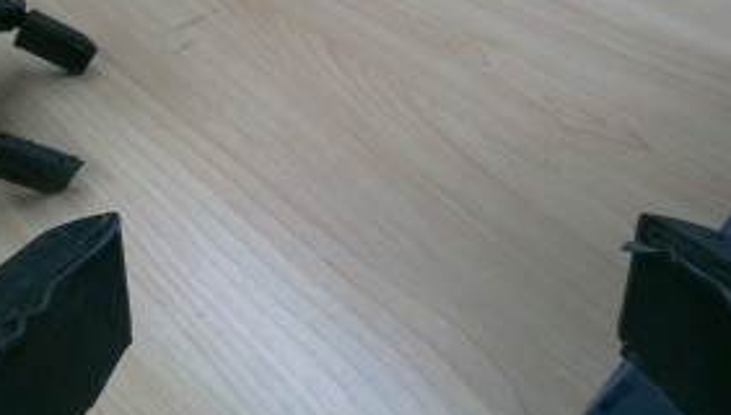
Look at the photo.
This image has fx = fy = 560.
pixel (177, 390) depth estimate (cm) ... 21.2
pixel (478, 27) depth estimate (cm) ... 35.8
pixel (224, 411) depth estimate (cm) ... 20.8
